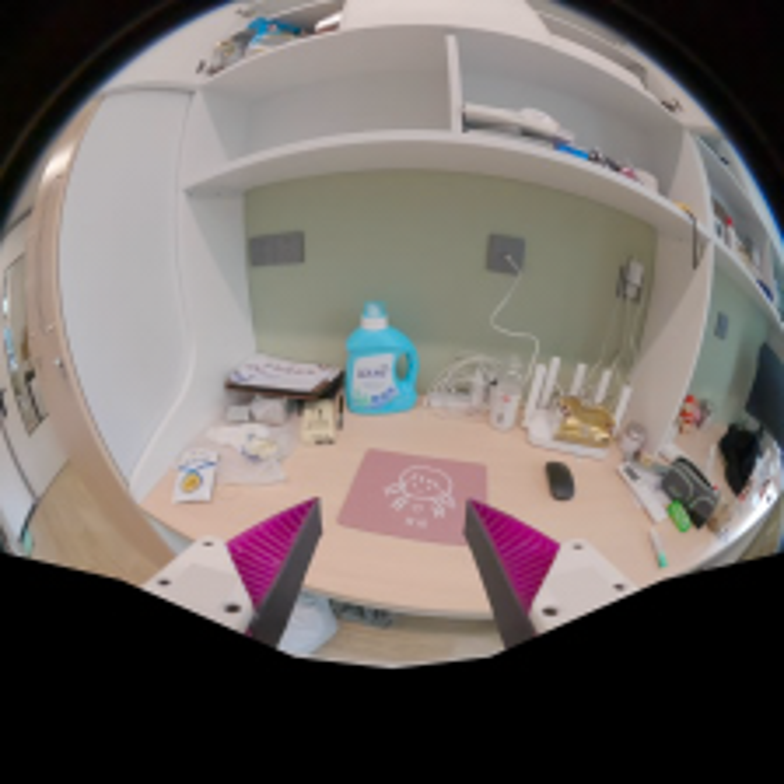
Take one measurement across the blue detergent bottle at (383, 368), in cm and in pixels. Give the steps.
Physical span ≈ 25.9 cm
Edges: (383, 306), (383, 411)
Apparent span = 411 − 306 = 105 px
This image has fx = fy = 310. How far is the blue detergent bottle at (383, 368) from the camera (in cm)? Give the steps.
Distance = focal length × physical span / apparent span = 310 × 25.9 / 105 = 76.5 cm
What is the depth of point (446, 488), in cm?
56.9
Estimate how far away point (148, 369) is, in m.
0.489
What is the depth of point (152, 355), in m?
0.495
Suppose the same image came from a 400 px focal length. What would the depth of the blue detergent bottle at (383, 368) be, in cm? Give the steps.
Distance = focal length × physical span / apparent span = 400 × 25.9 / 105 = 98.7 cm
